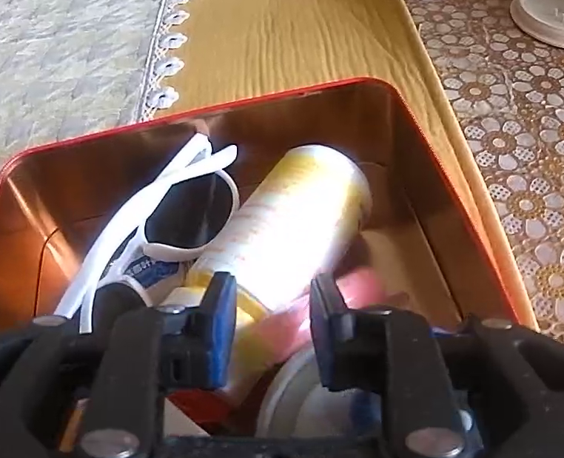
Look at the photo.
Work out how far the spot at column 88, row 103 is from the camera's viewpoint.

35.8 centimetres

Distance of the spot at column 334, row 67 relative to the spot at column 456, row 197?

18.2 centimetres

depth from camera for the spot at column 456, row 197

19.3 centimetres

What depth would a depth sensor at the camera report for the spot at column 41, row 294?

23.9 centimetres

